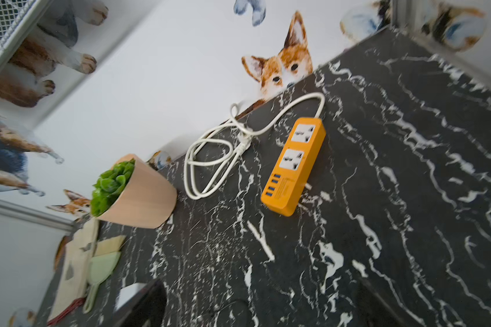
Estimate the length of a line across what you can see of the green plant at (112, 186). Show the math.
Real size: about 4.5 cm
Endpoints: (99, 177), (121, 192)
Size in the image = sqrt((121 - 99)^2 + (192 - 177)^2) = 27 px
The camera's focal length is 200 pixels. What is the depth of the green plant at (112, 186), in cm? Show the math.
Distance from the camera = focal length * real size / size in the image = 200 * 4.5 / 27 = 33.3 cm
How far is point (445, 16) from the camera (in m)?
0.339
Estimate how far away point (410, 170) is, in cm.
25.4
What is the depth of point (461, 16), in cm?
31.6
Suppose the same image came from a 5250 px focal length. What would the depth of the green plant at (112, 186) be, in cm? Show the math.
Distance from the camera = focal length * real size / size in the image = 5250 * 4.5 / 27 = 875.0 cm
